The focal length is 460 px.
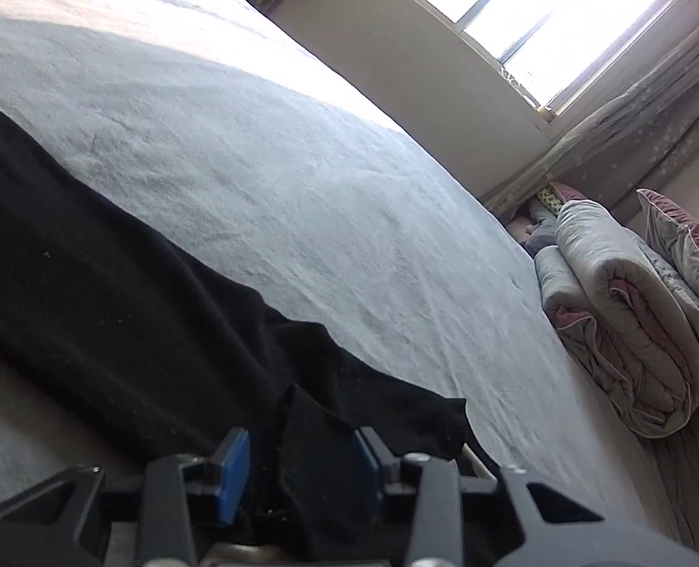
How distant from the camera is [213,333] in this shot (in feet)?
0.700

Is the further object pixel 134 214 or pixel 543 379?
pixel 543 379

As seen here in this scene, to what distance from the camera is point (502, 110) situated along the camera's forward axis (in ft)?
7.184

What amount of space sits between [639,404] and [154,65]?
45.70 inches

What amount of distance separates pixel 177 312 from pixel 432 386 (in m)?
0.215

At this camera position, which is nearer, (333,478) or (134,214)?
(333,478)

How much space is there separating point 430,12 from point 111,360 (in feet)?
8.056

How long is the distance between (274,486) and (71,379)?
8.9cm

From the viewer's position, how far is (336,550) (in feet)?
0.532

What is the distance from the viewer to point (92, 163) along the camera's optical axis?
9.60 inches

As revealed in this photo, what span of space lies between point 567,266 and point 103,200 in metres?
1.117

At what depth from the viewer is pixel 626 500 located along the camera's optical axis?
56.4 centimetres

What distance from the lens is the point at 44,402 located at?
133 millimetres

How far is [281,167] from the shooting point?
44.5 cm

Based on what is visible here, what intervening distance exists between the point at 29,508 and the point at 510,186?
7.787ft

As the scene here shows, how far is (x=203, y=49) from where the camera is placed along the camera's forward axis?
1.885 ft

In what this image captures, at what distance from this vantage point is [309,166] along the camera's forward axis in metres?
0.506

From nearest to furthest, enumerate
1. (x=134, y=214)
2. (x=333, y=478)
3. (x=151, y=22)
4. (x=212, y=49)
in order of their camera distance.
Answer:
1. (x=333, y=478)
2. (x=134, y=214)
3. (x=151, y=22)
4. (x=212, y=49)

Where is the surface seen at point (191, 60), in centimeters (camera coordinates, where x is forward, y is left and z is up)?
(50.2, 18.8, 28.6)

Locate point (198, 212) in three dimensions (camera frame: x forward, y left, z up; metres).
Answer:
(0.285, 0.097, 0.047)

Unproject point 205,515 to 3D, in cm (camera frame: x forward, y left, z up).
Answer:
(9.4, 3.3, -5.4)

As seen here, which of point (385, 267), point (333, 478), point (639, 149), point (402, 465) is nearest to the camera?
point (402, 465)
